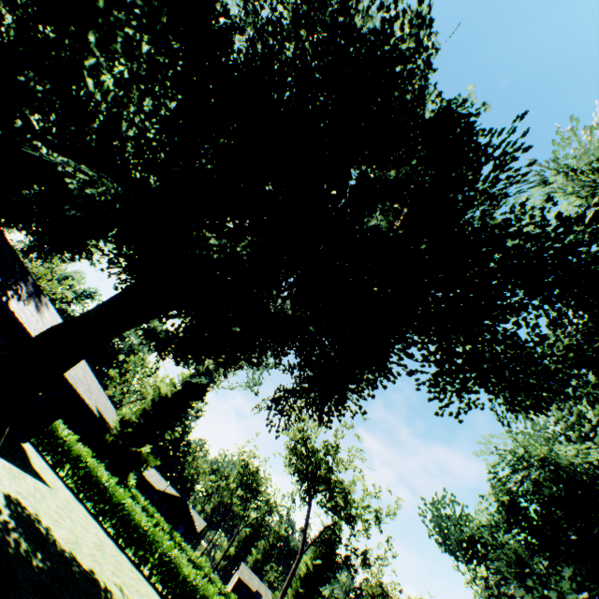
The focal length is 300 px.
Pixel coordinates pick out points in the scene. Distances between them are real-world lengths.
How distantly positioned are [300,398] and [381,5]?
20376 mm

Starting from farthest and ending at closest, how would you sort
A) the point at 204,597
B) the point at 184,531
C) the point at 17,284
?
the point at 184,531 > the point at 204,597 > the point at 17,284

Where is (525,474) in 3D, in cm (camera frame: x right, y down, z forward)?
(1454, 1123, 1927)

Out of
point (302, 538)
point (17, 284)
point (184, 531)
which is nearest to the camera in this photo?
point (17, 284)

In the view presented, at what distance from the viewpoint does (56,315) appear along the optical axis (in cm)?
2075

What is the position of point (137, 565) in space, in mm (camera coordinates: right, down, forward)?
(-9870, 16184, 18203)

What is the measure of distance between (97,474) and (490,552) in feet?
88.2

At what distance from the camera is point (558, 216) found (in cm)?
1070

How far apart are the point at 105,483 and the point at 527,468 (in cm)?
2696

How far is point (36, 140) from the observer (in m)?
10.5

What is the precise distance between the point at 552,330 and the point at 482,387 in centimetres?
628

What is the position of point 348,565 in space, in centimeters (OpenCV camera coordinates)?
(500, 2712, 3050)

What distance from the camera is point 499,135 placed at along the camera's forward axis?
40.6 ft

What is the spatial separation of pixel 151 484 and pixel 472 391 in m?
75.4

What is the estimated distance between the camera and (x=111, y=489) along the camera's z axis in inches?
798

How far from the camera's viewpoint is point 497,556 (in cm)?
1888

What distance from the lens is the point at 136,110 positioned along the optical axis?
14961 millimetres

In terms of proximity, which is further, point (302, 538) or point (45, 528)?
point (302, 538)

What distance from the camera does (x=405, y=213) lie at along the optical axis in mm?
15383

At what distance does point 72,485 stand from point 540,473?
30.9 metres

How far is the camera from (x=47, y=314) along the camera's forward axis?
60.7 feet

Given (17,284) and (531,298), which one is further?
(17,284)

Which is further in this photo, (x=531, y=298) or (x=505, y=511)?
(x=505, y=511)
